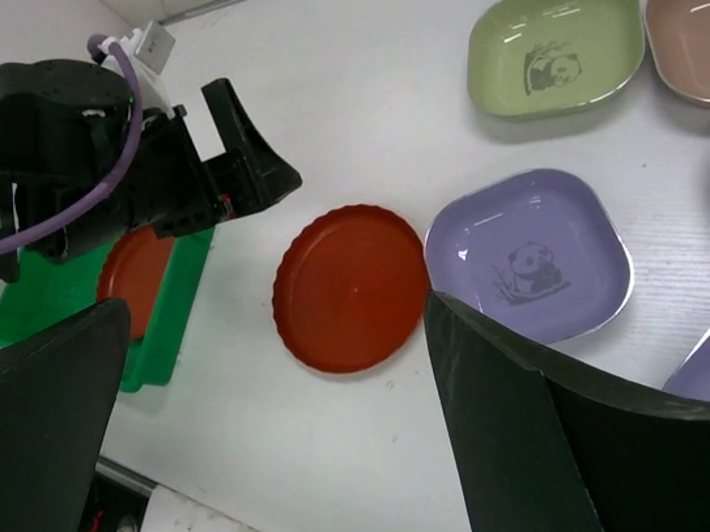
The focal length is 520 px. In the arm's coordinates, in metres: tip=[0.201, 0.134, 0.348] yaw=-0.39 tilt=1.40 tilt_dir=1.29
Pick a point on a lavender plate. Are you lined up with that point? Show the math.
Lavender plate: at (528, 249)
Where the gripper would land, going straight down: (524, 433)
Error right in the picture: about 0.036 m
Error up in the picture: about 0.144 m
Picture right, in the arm's axes = (cos(yaw), sin(yaw)) = (cos(-0.39), sin(-0.39)) = (0.925, -0.380)
Picture up, in the arm's axes = (-sin(yaw), cos(yaw)) = (0.380, 0.925)
Move = error right * picture right + error up * picture up = 0.036 * (0.925, -0.380) + 0.144 * (0.380, 0.925) = (0.088, 0.120) m
New position = tip + move = (0.201, 0.134) + (0.088, 0.120) = (0.289, 0.254) m
Length of the move = sqrt(0.088^2 + 0.120^2) = 0.149 m
Lined up (within 0.02 m)? 0.149 >= 0.02, so no
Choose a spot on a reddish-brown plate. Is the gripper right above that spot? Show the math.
Reddish-brown plate: at (351, 286)
Where the gripper would land, going straight down: (524, 433)
Error right in the picture: about -0.135 m
Error up in the picture: about 0.151 m
Picture right, in the arm's axes = (cos(yaw), sin(yaw)) = (cos(-0.39), sin(-0.39)) = (0.925, -0.380)
Picture up, in the arm's axes = (-sin(yaw), cos(yaw)) = (0.380, 0.925)
Move = error right * picture right + error up * picture up = -0.135 * (0.925, -0.380) + 0.151 * (0.380, 0.925) = (-0.067, 0.191) m
New position = tip + move = (0.201, 0.134) + (-0.067, 0.191) = (0.134, 0.325) m
Length of the move = sqrt((-0.067)^2 + 0.191^2) = 0.202 m
Lined up (within 0.02 m)? 0.202 >= 0.02, so no
